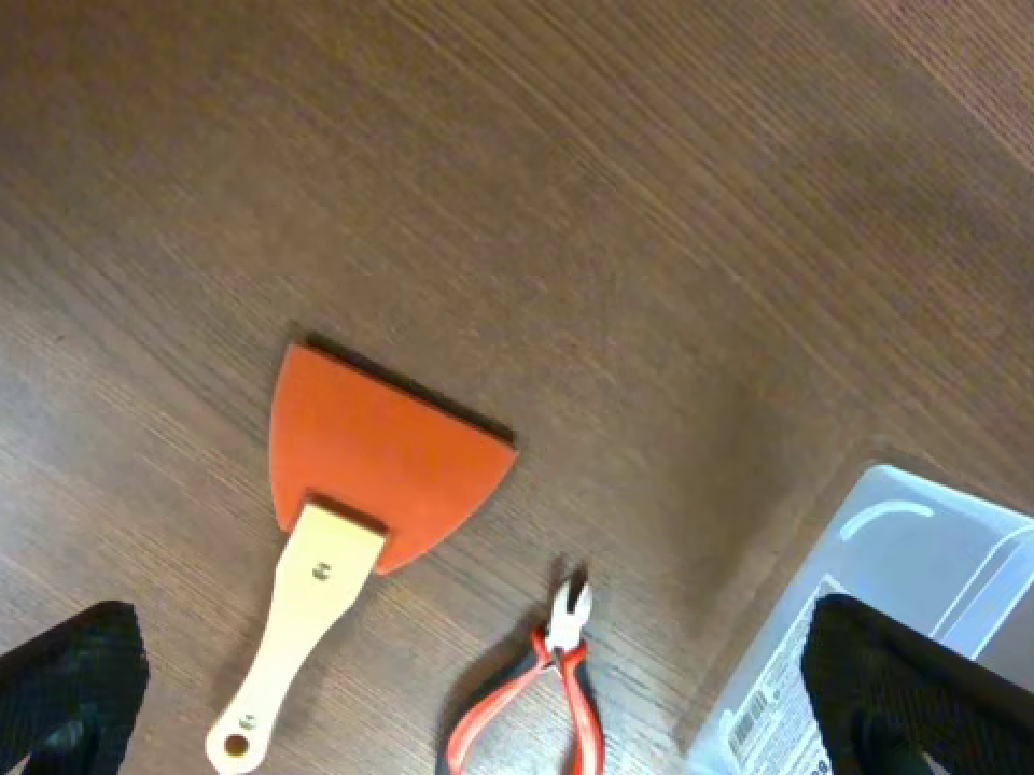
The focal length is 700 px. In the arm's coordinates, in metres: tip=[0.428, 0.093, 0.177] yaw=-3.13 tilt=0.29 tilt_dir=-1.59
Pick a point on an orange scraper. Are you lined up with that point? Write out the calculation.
Orange scraper: at (388, 470)
Spot straight below the gripper: (474, 396)
Offset right in the picture ≈ -0.033 m
Offset up in the picture ≈ -0.029 m
Picture right, in the arm's axes = (cos(yaw), sin(yaw)) = (cos(-3.13), sin(-3.13)) = (-1.000, -0.012)
Picture up, in the arm's axes = (-sin(yaw), cos(yaw)) = (0.012, -1.000)
Move = offset right · picture right + offset up · picture up = -0.033 · (-1.000, -0.012) + (-0.029) · (0.012, -1.000) = (0.033, 0.029) m
Target = tip + move = (0.428, 0.093) + (0.033, 0.029) = (0.461, 0.122) m
Distance to move = √(0.033² + 0.029²) = 0.044 m
Lined up (within 0.02 m)? 0.044 ≥ 0.02, so no
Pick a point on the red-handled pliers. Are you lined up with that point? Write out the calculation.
Red-handled pliers: at (556, 653)
Spot straight below the gripper: (474, 396)
Offset right in the picture ≈ 0.036 m
Offset up in the picture ≈ -0.109 m
Picture right, in the arm's axes = (cos(yaw), sin(yaw)) = (cos(-3.13), sin(-3.13)) = (-1.000, -0.012)
Picture up, in the arm's axes = (-sin(yaw), cos(yaw)) = (0.012, -1.000)
Move = offset right · picture right + offset up · picture up = 0.036 · (-1.000, -0.012) + (-0.109) · (0.012, -1.000) = (-0.037, 0.109) m
Target = tip + move = (0.428, 0.093) + (-0.037, 0.109) = (0.391, 0.202) m
Distance to move = √((-0.037)² + 0.109²) = 0.115 m
Lined up (within 0.02 m)? 0.115 ≥ 0.02, so no
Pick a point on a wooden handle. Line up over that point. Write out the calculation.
Wooden handle: at (332, 550)
Spot straight below the gripper: (474, 396)
Offset right in the picture ≈ -0.055 m
Offset up in the picture ≈ -0.059 m
Picture right, in the arm's axes = (cos(yaw), sin(yaw)) = (cos(-3.13), sin(-3.13)) = (-1.000, -0.012)
Picture up, in the arm's axes = (-sin(yaw), cos(yaw)) = (0.012, -1.000)
Move = offset right · picture right + offset up · picture up = -0.055 · (-1.000, -0.012) + (-0.059) · (0.012, -1.000) = (0.054, 0.060) m
Target = tip + move = (0.428, 0.093) + (0.054, 0.060) = (0.482, 0.153) m
Distance to move = √(0.054² + 0.060²) = 0.081 m
Lined up before the move (within 0.02 m)? 0.081 ≥ 0.02, so no
